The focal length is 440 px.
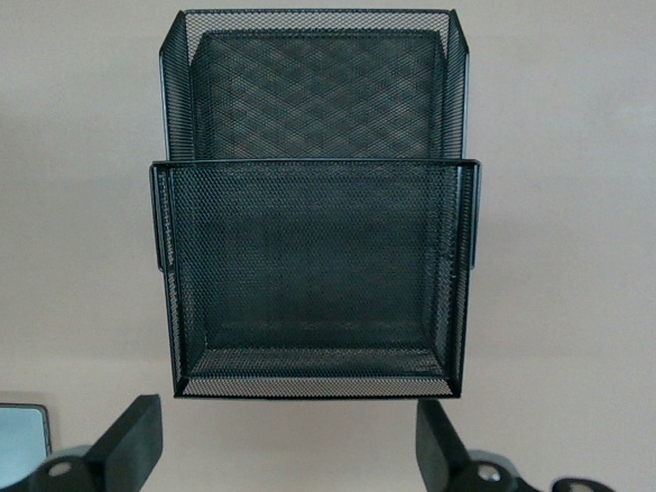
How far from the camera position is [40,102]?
1.519 feet

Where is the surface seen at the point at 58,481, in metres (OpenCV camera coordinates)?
(-0.063, 0.055, 0.099)

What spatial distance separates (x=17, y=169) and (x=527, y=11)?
57.8cm

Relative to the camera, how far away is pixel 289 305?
20.03 inches

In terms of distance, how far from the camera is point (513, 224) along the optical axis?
1.629 ft

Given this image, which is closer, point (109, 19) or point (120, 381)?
point (109, 19)

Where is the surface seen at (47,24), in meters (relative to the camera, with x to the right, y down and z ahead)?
(-0.294, -0.233, 0.448)

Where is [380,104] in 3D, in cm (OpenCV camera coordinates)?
(5.6, -15.2, 46.7)

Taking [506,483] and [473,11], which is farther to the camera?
[473,11]

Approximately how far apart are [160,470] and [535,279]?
0.526 metres

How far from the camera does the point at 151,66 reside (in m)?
0.458

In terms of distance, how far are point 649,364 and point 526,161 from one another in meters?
0.300

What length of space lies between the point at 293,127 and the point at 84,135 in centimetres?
23.0

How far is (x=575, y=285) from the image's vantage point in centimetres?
51.1

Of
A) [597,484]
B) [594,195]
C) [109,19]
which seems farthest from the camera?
[594,195]

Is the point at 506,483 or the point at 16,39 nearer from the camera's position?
the point at 506,483

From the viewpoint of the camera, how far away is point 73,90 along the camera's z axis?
0.461 meters

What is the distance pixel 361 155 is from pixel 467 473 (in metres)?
0.403

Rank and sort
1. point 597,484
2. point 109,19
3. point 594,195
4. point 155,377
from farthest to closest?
1. point 155,377
2. point 594,195
3. point 109,19
4. point 597,484

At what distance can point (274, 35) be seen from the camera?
17.80 inches

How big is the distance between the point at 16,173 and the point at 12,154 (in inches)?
0.82

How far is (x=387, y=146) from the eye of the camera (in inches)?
18.71

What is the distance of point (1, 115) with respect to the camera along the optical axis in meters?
0.465
